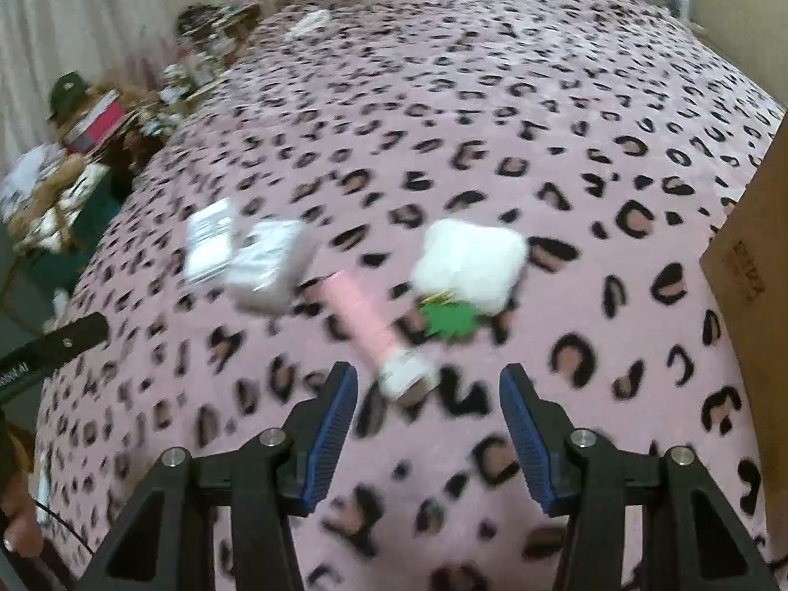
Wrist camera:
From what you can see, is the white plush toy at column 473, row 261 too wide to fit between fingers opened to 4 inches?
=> no
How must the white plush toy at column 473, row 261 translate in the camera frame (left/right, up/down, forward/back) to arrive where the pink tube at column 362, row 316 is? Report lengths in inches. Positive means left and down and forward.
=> (2.8, 1.4, 0.2)
